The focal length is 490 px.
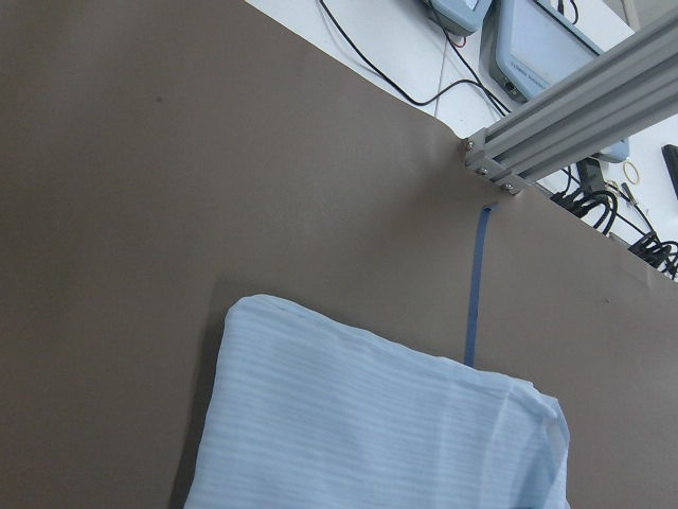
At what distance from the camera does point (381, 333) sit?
0.350m

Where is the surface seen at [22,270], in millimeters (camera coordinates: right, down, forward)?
(-157, 7, 244)

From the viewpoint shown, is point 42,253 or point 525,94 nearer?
point 42,253

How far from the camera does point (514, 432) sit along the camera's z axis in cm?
38.8

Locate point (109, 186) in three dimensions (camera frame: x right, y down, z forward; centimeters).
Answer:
(-13.0, -4.0, 27.8)

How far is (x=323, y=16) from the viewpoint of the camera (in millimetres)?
564

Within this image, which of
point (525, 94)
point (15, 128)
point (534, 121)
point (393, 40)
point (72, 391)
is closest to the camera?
point (72, 391)

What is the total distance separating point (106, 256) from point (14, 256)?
42 millimetres

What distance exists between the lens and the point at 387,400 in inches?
13.21

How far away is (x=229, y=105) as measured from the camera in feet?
1.103

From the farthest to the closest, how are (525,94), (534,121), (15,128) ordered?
(525,94) > (534,121) > (15,128)

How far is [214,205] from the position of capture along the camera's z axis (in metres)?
0.309

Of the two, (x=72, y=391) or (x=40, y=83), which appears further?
(x=40, y=83)

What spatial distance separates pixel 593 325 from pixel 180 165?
1.363ft

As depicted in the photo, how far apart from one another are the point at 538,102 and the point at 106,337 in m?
0.352

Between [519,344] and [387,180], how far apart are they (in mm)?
181

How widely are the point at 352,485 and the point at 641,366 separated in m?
0.375

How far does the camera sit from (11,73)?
0.877ft

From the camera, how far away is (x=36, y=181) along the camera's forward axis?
0.259m

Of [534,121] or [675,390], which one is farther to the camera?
[675,390]

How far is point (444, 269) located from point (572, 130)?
147 mm

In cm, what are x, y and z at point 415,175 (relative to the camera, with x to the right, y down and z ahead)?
(6.4, -6.9, 41.4)

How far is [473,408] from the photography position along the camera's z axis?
37.1cm
